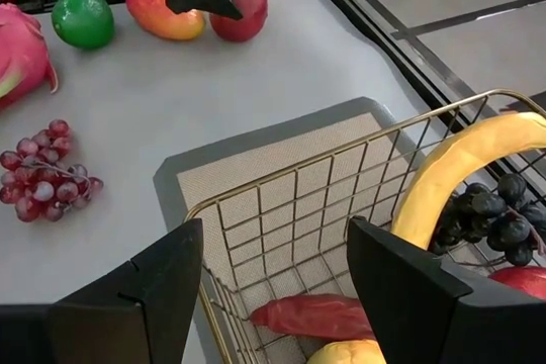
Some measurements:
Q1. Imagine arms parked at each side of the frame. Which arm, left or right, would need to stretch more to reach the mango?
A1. right

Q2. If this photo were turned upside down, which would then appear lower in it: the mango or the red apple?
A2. the mango

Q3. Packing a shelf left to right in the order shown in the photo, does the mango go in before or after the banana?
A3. before

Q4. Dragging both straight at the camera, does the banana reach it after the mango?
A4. no

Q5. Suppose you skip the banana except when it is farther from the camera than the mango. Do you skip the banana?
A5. yes

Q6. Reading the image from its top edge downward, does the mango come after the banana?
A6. no

